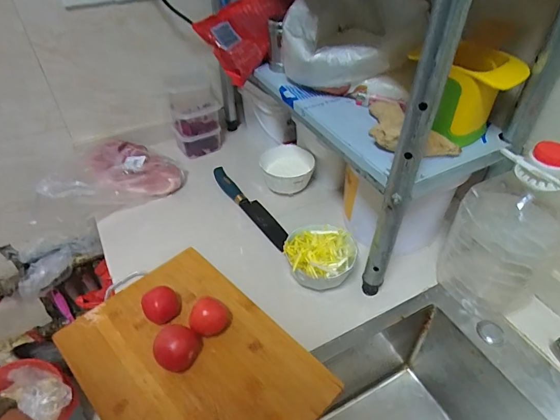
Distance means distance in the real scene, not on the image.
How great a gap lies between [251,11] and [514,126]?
50.3cm

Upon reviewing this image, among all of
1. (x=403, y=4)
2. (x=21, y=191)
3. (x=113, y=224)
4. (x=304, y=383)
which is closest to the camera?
(x=304, y=383)

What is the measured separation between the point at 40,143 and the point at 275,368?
70.4 cm

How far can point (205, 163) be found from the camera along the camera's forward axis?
37.65 inches

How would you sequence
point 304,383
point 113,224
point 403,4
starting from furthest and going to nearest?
point 113,224 > point 403,4 > point 304,383

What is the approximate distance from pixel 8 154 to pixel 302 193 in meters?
0.636

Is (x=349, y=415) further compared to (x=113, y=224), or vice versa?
(x=113, y=224)

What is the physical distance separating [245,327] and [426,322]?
29.8cm

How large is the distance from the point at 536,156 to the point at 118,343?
60.0cm

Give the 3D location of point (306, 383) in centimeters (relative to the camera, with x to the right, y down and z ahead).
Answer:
(3.5, 22.4, 50.2)

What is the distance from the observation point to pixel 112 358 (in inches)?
20.79

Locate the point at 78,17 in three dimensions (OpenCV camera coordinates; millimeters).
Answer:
(-359, -342, 693)

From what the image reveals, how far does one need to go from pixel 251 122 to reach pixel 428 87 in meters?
0.629

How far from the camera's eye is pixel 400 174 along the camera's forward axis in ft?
1.484

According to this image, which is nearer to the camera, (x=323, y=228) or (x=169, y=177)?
(x=323, y=228)

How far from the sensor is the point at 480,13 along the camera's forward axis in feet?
1.778

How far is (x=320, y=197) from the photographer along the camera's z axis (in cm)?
81.8

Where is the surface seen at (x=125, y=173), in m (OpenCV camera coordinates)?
(-0.298, -0.071, 0.749)

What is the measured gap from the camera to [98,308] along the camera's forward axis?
59.1 cm

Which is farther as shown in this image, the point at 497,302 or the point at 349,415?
the point at 349,415

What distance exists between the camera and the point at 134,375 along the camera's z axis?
0.511 meters

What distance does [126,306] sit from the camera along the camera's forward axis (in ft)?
1.919

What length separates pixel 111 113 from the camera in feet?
2.920
